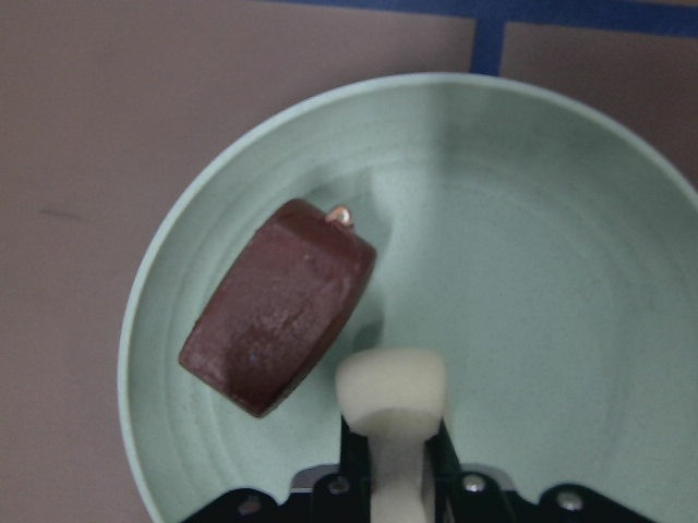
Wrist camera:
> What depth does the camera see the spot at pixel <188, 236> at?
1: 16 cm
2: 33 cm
1
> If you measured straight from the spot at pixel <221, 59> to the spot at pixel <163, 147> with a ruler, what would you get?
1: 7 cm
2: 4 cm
2
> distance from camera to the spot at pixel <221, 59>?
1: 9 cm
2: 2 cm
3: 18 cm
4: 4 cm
3
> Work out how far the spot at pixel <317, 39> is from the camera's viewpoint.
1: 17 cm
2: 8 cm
1
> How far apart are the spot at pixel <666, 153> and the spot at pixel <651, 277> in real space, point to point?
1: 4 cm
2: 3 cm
1
